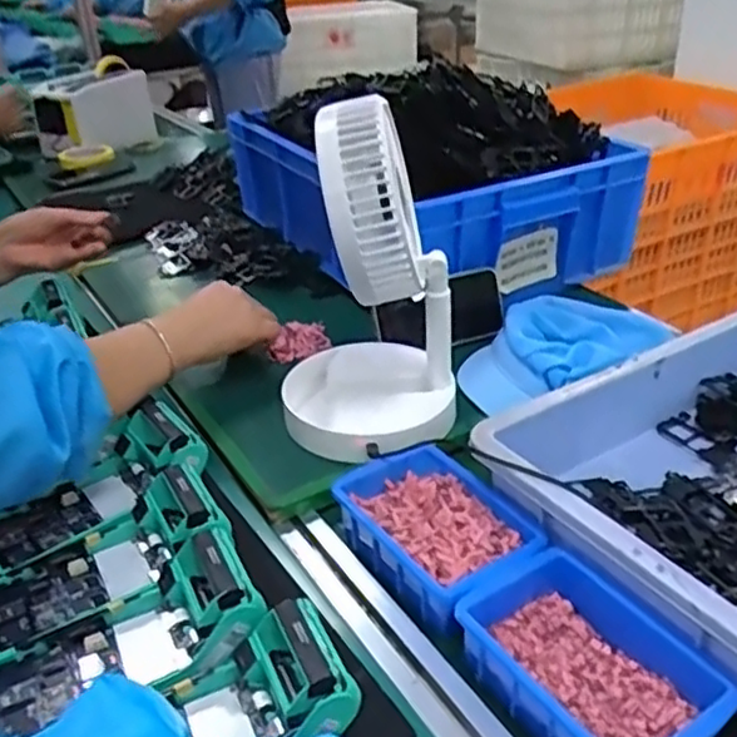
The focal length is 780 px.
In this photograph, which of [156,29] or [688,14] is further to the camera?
[156,29]

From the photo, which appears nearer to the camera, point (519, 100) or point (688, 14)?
point (519, 100)

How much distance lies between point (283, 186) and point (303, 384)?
380 mm

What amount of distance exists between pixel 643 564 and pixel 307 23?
7.003 ft

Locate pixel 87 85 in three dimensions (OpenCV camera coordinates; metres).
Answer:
(-0.456, -0.458, 1.270)

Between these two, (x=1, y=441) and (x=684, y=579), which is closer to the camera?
(x=684, y=579)

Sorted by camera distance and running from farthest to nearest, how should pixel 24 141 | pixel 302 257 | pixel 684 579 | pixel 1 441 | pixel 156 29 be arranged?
pixel 156 29, pixel 24 141, pixel 302 257, pixel 1 441, pixel 684 579

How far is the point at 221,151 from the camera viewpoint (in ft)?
3.980

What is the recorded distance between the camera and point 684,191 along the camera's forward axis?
4.055 feet

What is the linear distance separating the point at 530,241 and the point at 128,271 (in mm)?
595

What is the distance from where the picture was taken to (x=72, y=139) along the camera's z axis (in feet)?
4.165

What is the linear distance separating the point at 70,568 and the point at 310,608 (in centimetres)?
20.2

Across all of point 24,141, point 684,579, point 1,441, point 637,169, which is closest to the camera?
point 684,579

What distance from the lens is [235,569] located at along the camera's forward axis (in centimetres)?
48.8

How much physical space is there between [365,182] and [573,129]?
43.8 cm

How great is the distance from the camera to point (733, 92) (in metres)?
1.442

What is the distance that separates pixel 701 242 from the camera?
52.15 inches

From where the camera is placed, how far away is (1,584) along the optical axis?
21.48 inches

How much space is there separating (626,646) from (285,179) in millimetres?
709

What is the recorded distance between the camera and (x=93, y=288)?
112.7 centimetres

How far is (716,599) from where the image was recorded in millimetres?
445

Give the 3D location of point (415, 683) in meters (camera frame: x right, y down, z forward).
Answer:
(0.030, 0.200, 0.499)

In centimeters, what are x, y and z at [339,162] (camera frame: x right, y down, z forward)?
(-2.0, -13.8, 52.7)
